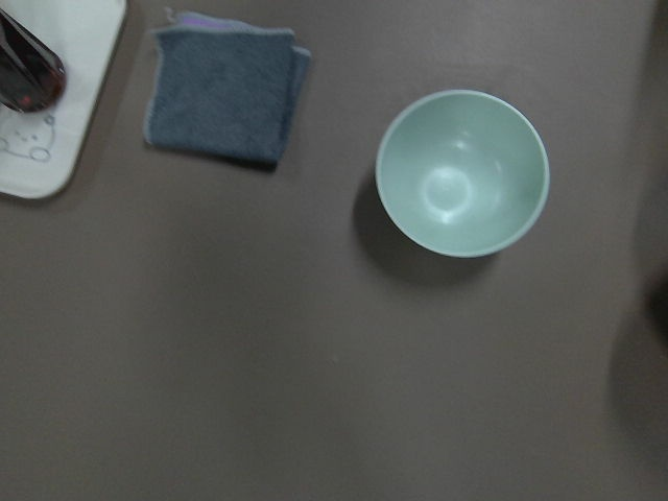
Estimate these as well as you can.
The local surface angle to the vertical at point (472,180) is 83 degrees.
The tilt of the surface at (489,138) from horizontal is 54 degrees.
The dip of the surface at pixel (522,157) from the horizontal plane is 60 degrees.
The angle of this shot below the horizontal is 84 degrees.
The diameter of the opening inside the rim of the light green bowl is 12 cm.
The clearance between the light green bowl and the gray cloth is 9 cm.
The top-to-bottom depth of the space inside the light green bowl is 5 cm.
